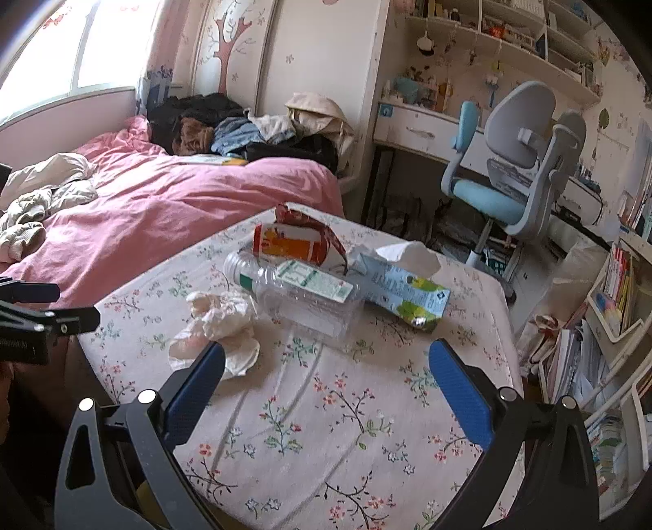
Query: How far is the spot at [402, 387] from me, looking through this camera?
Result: It's roughly 20.9 centimetres from the lens.
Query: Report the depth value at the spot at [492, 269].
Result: 105.8 centimetres, roughly.
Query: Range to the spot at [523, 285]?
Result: The camera is 81.5 centimetres from the spot at [523, 285].
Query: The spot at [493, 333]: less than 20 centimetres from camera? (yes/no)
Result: No.
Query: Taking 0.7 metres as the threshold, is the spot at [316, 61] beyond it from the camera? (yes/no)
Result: Yes.
